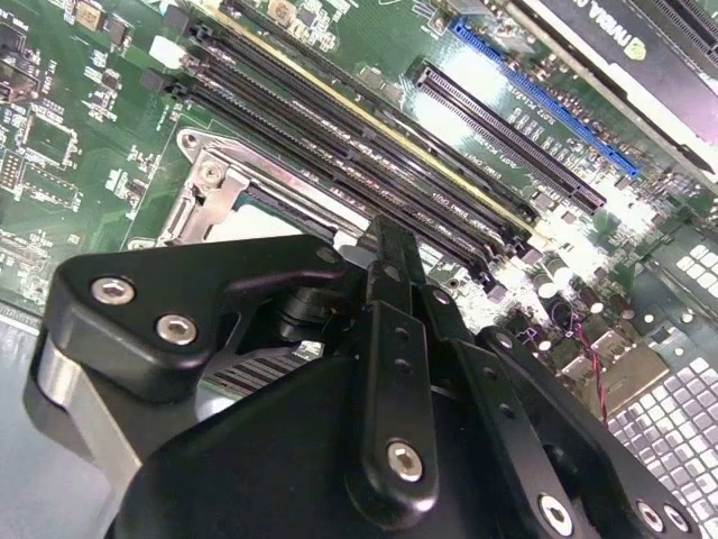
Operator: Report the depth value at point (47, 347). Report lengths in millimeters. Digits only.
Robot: 70
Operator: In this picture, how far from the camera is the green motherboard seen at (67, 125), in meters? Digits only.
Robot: 0.17
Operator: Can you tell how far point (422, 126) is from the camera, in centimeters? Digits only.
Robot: 17
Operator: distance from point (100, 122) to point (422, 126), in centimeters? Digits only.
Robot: 12
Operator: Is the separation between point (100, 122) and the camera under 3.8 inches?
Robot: Nope
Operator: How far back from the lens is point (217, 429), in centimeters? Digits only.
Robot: 6
